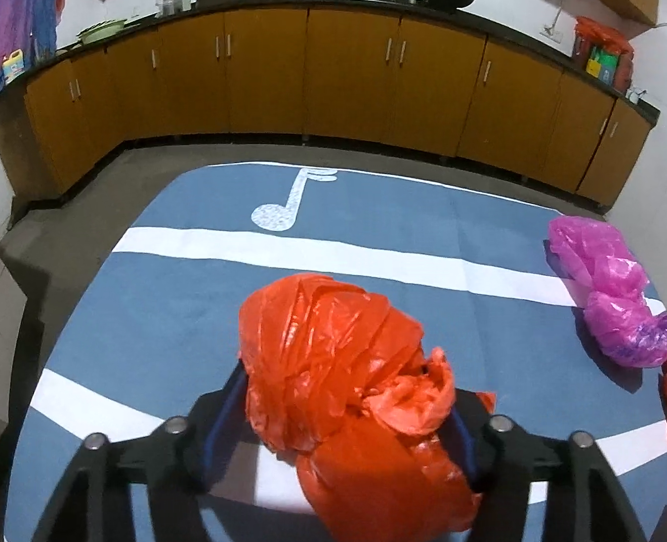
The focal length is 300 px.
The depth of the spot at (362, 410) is 3.0 in.
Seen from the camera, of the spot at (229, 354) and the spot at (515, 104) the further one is the spot at (515, 104).
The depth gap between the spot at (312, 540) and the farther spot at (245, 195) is 5.9 in.
